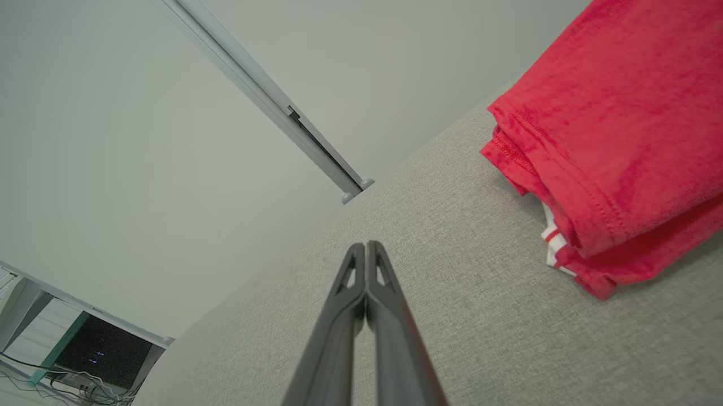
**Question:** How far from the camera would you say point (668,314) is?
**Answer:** ~119 mm

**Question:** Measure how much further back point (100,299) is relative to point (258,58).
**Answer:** ~345 mm

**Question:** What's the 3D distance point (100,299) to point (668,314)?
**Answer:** ~1336 mm

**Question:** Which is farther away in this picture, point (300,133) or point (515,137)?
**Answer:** point (300,133)

